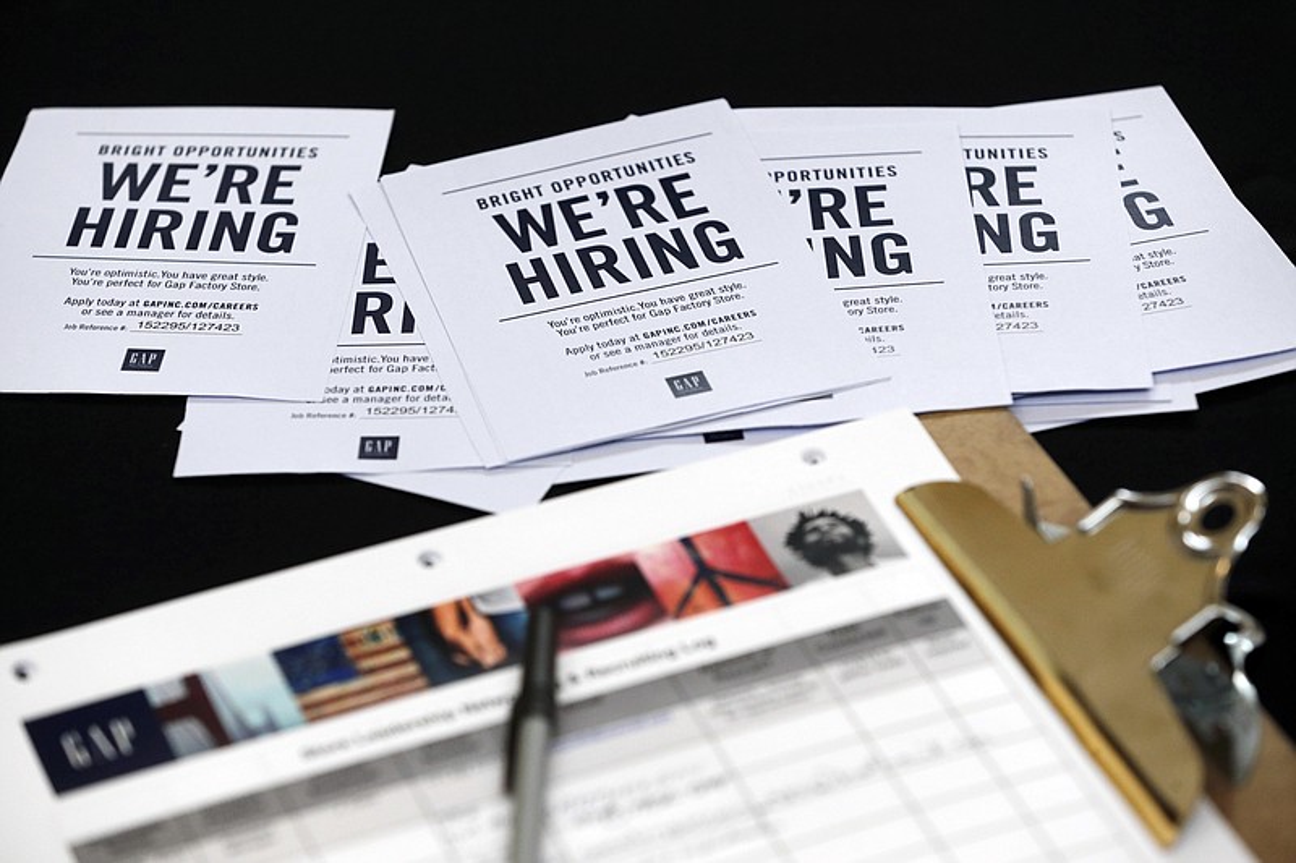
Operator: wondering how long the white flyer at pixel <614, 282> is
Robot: 5.3 inches.
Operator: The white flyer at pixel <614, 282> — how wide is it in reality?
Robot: 3.7 inches.
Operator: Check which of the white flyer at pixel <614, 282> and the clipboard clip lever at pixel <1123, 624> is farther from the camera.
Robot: The white flyer.
